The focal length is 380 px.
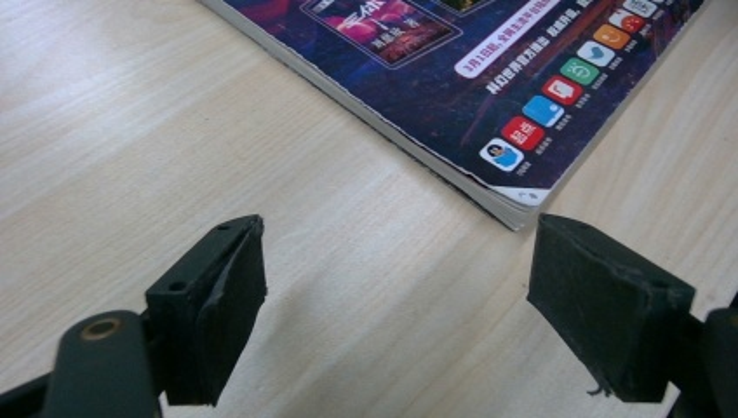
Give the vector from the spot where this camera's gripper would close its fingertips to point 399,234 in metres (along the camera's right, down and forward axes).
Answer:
(0.000, 0.002, 0.017)

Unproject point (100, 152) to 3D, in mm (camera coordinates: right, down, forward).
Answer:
(-102, -21, 142)

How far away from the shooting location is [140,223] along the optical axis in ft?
0.422

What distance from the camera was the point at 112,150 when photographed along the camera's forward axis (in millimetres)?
143

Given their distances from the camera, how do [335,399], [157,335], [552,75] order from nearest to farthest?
1. [157,335]
2. [335,399]
3. [552,75]

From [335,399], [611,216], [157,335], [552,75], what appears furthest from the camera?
[552,75]

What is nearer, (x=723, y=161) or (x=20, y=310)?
(x=20, y=310)

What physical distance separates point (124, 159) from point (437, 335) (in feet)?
0.424

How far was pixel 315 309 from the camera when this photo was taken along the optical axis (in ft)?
0.382

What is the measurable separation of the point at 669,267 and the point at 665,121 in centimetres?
6.8

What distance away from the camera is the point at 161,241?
126mm

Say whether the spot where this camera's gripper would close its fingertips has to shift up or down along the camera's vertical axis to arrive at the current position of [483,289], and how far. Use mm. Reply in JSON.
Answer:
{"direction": "down", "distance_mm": 19}

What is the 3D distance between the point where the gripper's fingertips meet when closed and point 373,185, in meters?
0.031

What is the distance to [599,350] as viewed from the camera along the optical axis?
0.214 feet

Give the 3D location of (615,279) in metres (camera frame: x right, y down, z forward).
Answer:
(0.041, 0.012, 0.061)

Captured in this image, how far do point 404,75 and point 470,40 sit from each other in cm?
3.8

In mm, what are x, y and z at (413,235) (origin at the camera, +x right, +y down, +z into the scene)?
(16, 9, 129)

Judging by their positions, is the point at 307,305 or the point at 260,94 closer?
the point at 307,305

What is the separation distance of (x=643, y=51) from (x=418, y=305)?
154 mm

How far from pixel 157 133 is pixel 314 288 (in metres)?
0.090

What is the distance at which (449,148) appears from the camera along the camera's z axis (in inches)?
5.34

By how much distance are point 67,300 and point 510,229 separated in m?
0.145

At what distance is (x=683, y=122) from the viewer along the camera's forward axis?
15.5cm

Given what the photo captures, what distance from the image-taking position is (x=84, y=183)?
0.135 metres

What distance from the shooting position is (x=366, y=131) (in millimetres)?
150

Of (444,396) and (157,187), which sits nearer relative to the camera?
(444,396)

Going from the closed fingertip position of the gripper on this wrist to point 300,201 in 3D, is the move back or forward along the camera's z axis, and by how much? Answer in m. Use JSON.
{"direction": "forward", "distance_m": 0.022}
